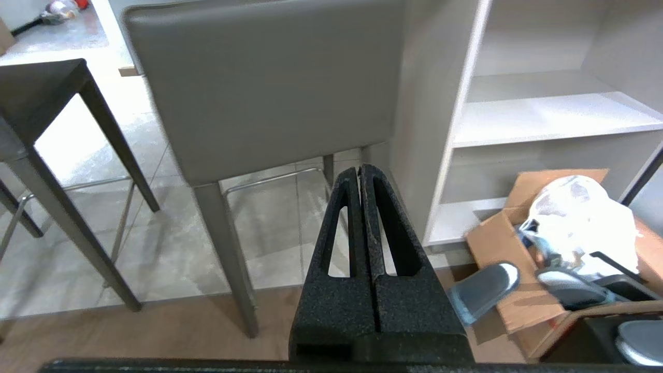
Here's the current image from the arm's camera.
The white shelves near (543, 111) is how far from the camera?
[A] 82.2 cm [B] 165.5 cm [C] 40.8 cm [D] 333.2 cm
A
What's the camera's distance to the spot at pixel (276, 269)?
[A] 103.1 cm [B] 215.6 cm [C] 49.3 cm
A
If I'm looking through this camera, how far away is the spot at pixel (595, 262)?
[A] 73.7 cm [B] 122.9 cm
A
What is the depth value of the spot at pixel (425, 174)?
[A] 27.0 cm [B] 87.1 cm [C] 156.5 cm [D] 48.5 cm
B
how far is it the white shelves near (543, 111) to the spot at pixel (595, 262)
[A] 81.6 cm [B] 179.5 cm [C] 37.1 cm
C
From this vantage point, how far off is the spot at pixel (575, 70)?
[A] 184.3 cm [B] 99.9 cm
B
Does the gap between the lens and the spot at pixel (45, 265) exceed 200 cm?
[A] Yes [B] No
B
